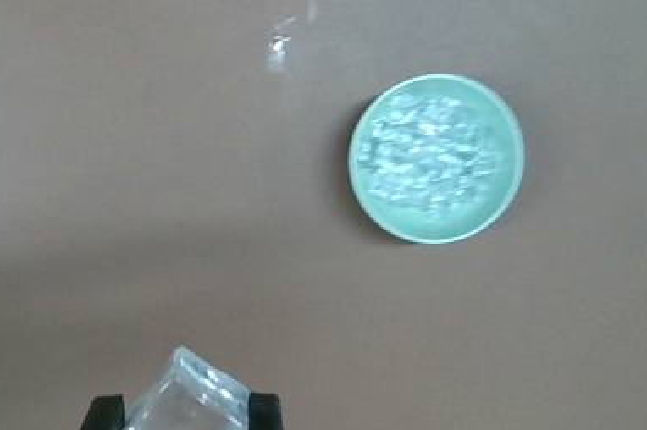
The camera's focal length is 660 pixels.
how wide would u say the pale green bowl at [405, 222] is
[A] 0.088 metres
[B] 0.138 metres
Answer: [B] 0.138 metres
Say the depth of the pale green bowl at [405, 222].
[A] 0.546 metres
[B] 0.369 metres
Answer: [A] 0.546 metres
